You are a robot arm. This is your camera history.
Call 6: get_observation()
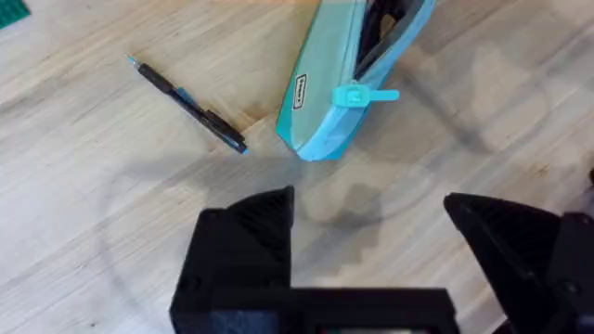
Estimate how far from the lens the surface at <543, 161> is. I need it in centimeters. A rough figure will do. around 43 cm
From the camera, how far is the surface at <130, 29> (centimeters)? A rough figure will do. around 33 cm
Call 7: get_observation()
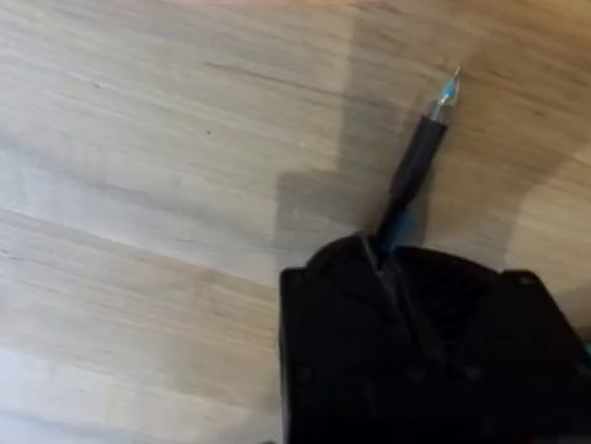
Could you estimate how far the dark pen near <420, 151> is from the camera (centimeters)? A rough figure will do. around 18 cm
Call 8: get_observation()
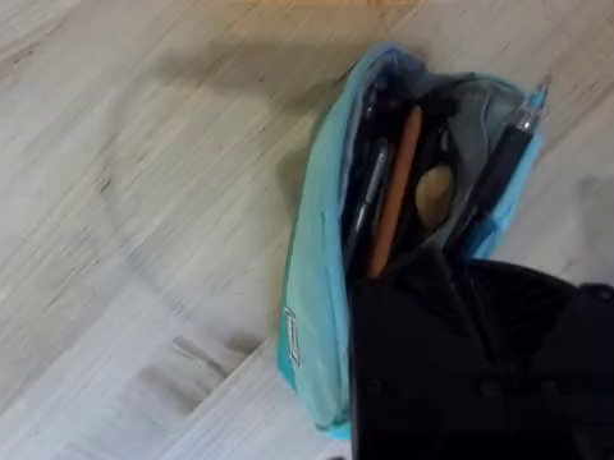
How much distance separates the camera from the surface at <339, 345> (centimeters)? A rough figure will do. around 23 cm
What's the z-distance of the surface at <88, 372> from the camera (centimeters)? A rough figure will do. around 33 cm
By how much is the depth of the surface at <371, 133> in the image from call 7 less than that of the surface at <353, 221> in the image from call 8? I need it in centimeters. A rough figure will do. 10 cm
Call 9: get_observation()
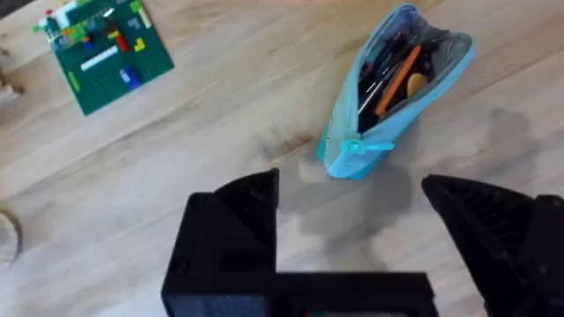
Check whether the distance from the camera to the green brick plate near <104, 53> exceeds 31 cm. yes
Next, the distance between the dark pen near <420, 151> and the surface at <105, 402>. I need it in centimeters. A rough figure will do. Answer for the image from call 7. around 22 cm
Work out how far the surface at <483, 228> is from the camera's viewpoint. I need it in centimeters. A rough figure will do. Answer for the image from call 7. around 21 cm
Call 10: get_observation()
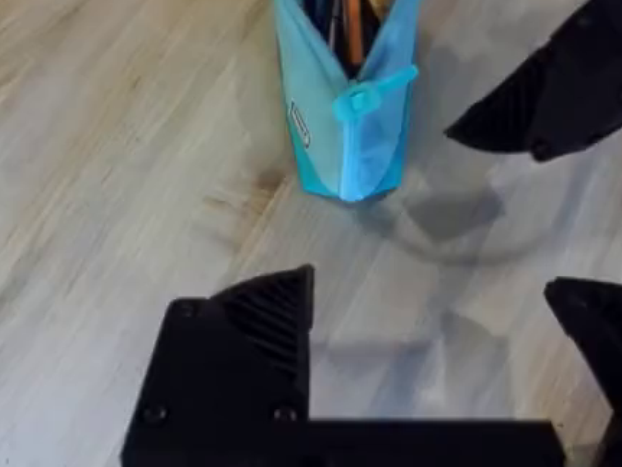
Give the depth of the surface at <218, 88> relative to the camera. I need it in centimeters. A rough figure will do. around 43 cm
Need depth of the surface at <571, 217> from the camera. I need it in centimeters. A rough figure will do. around 40 cm
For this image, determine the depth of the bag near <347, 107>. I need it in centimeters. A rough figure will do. around 32 cm
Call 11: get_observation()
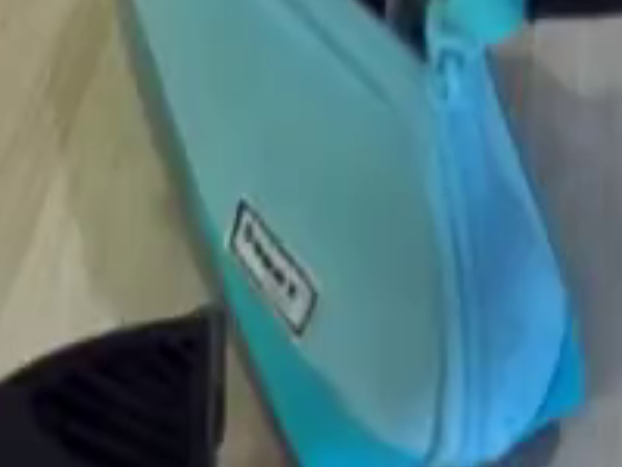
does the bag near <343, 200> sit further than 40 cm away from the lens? no
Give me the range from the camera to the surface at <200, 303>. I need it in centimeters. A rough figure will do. around 31 cm
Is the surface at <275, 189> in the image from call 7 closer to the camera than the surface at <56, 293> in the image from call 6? yes
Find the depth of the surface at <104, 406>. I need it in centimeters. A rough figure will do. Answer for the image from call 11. around 15 cm
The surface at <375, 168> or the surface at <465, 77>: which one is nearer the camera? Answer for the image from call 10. the surface at <375, 168>
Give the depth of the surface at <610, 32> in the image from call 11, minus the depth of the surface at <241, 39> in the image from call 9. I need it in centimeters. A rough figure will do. -12 cm
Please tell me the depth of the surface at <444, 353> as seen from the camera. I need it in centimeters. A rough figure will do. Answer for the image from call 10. around 38 cm
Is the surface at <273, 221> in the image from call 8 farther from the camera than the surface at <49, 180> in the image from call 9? no
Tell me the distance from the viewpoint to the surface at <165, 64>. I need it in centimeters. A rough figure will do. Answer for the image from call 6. around 34 cm
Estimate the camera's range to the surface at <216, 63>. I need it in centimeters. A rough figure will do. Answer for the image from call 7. around 17 cm
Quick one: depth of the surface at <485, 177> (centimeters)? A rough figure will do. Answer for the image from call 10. around 41 cm
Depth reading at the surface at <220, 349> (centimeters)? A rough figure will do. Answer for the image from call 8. around 33 cm
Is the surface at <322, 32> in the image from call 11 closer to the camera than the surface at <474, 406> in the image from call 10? yes
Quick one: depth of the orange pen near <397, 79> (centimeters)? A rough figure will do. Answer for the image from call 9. around 43 cm
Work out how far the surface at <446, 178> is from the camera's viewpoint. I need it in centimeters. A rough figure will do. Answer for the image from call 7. around 20 cm
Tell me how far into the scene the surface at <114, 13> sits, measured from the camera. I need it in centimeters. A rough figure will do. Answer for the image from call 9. around 51 cm
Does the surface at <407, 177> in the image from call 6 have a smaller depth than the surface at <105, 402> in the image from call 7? no
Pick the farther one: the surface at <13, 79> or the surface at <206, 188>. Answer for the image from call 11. the surface at <13, 79>
